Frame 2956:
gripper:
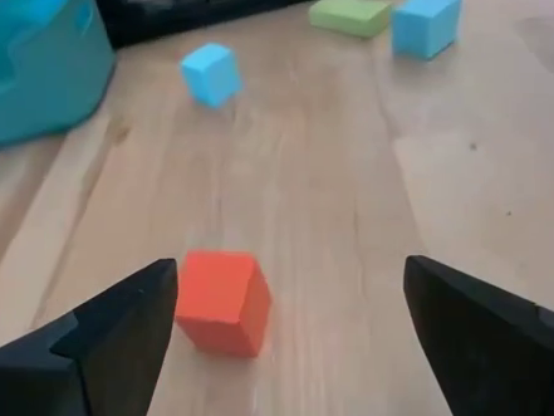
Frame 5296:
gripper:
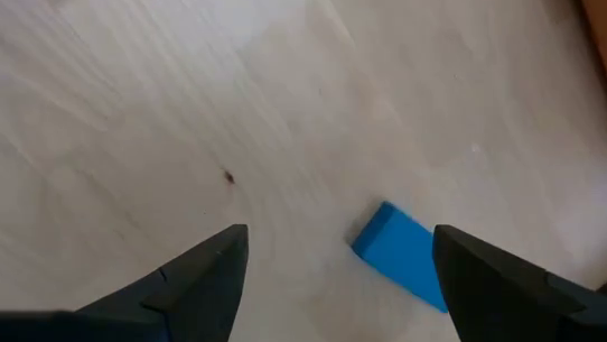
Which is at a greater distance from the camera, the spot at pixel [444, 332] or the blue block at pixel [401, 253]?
The spot at pixel [444, 332].

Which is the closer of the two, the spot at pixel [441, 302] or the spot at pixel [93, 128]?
The spot at pixel [93, 128].

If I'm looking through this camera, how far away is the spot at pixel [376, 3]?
~0.163 m.

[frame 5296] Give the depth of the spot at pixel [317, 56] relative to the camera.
~0.161 m.

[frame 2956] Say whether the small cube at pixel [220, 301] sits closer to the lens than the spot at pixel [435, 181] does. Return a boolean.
True

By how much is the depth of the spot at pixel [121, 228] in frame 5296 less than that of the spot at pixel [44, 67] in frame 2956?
0.115 m.

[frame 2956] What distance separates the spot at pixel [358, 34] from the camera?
~0.310 m.

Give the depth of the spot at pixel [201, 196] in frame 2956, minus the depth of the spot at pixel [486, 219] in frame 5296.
0.040 m.

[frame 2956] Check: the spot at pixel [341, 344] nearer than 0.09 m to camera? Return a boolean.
False

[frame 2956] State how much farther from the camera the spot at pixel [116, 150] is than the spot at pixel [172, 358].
~0.114 m.

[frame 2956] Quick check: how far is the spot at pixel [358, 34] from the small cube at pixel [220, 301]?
~0.243 m.

